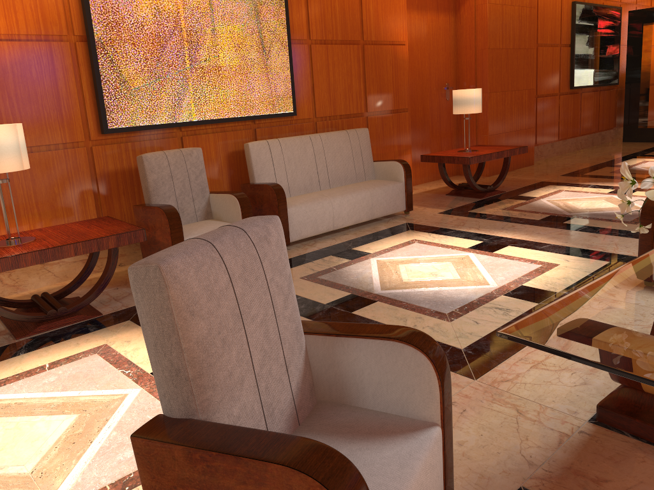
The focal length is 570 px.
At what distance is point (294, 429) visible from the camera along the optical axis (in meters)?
1.63

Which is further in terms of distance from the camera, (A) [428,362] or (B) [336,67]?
(B) [336,67]

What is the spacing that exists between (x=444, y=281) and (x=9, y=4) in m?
3.64

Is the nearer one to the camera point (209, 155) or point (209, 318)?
point (209, 318)

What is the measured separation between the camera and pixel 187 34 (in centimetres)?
489

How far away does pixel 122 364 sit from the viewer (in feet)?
9.78

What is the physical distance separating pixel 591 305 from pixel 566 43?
884cm

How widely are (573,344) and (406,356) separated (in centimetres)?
56

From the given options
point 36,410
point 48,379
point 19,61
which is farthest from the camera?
point 19,61

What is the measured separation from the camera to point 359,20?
6321 millimetres

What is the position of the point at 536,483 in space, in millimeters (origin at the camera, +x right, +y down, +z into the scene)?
(698, 871, 1882)

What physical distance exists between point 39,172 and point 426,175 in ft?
17.2

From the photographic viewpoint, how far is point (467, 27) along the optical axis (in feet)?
26.2

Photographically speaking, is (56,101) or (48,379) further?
(56,101)

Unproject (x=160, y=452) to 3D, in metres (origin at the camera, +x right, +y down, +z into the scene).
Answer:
(-0.37, 0.52, 1.27)

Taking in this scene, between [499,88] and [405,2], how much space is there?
7.03 ft

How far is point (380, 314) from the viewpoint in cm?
341

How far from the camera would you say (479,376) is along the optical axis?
2.60 metres

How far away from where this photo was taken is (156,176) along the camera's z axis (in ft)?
14.5

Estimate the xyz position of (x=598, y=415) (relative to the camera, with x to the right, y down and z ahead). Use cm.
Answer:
(105, 75, 219)

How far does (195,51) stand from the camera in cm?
496

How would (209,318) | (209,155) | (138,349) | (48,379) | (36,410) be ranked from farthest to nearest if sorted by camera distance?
(209,155), (138,349), (48,379), (36,410), (209,318)

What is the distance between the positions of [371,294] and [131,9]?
9.78 ft
